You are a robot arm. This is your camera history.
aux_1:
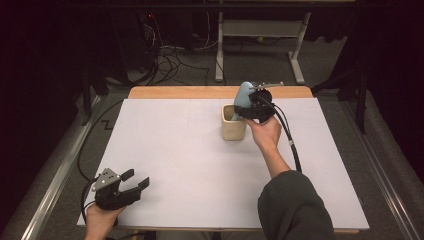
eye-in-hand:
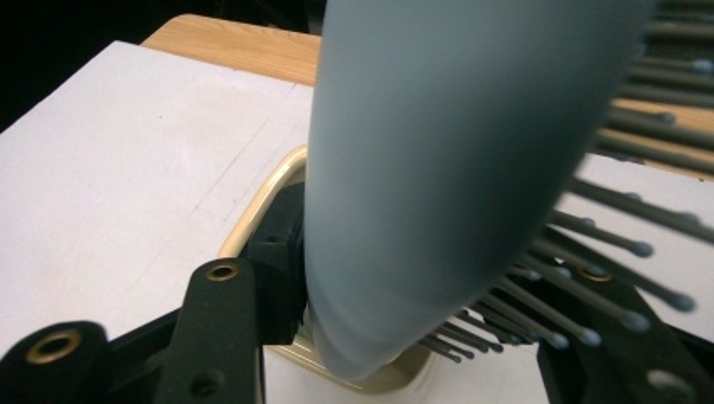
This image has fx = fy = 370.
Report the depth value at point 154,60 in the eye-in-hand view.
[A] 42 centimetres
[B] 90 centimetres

A

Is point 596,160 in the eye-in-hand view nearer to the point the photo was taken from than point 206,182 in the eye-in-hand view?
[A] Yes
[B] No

A

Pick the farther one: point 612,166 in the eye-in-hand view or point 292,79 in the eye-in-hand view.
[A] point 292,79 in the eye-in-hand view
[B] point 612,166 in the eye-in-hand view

A

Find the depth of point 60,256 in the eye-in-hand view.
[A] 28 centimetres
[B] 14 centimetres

A

